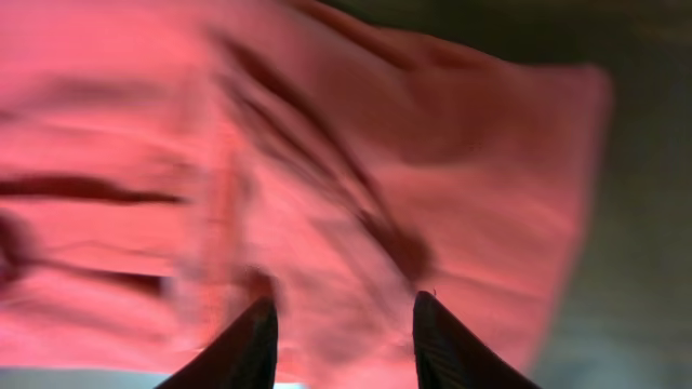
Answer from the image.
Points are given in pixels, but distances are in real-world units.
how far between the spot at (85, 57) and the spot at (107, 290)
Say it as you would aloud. ten centimetres
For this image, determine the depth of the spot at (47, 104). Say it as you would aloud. fourteen centimetres
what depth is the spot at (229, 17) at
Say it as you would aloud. fourteen centimetres
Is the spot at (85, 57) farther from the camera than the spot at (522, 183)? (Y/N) N
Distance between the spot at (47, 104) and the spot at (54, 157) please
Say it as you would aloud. two centimetres
